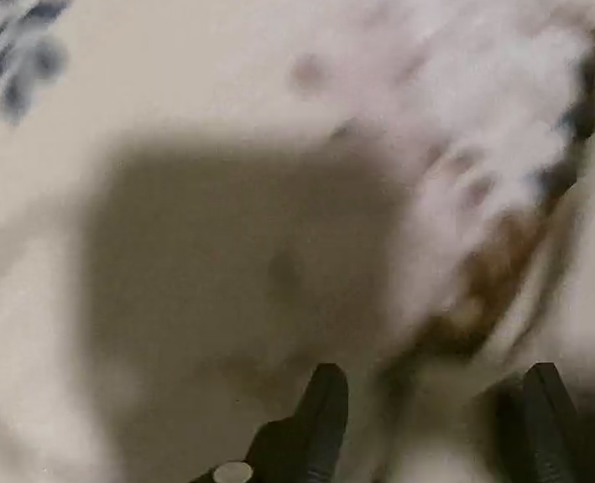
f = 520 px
- distance camera to the point at column 86, row 403: 6.4 in
- distance the point at column 299, row 97 to the point at column 317, row 341: 3.5 in
- sensor-to-point at column 331, row 232 distance: 7.4 in
